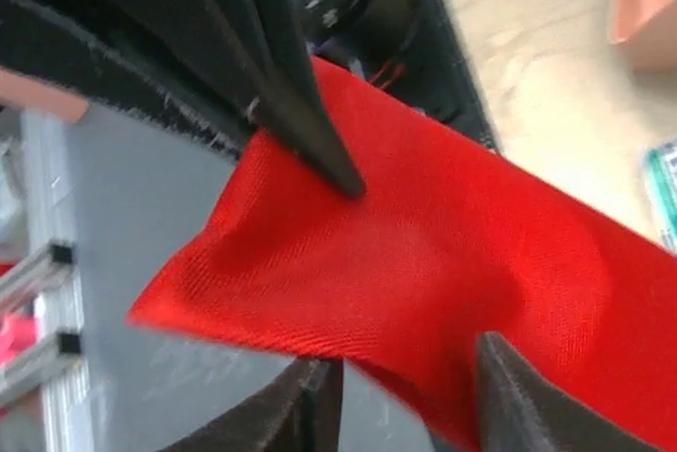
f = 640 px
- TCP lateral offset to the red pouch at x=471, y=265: 1.7 cm to the right
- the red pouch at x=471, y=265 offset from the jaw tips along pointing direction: 3.1 cm
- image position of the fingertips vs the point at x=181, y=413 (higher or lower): higher
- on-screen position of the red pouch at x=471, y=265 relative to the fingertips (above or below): above
